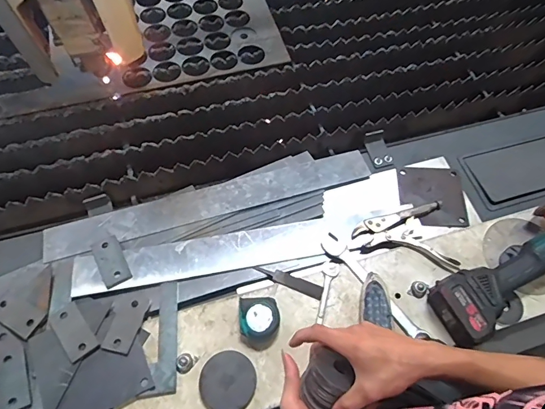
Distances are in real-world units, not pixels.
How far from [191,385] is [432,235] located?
1.829 feet

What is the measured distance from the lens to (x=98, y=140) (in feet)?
3.214

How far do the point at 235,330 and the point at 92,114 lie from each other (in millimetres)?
665

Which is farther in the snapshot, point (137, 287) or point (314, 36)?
point (314, 36)

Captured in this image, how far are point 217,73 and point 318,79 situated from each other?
0.273 meters

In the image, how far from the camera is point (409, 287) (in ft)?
2.525

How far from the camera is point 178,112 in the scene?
101.0 centimetres

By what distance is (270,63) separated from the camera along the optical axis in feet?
3.553

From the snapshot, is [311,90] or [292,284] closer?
[292,284]

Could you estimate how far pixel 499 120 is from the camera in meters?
0.990

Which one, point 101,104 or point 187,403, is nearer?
point 187,403

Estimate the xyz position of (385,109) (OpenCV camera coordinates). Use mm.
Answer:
(303, -254, 1032)

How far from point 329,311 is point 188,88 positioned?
2.234ft

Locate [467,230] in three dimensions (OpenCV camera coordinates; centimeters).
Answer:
(41.9, 5.6, 82.3)

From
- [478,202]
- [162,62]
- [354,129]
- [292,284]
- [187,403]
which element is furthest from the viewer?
[162,62]

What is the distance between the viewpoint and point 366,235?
2.714 feet

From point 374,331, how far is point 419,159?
0.571 metres

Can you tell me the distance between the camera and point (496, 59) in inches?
42.14

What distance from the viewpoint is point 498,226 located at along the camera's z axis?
32.24 inches

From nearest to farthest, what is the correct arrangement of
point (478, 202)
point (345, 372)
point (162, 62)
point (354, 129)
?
point (345, 372)
point (478, 202)
point (354, 129)
point (162, 62)

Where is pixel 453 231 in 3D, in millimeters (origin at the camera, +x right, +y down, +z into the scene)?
(389, 59, 828)

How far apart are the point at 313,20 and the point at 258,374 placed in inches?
38.74

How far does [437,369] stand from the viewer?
44.3 centimetres
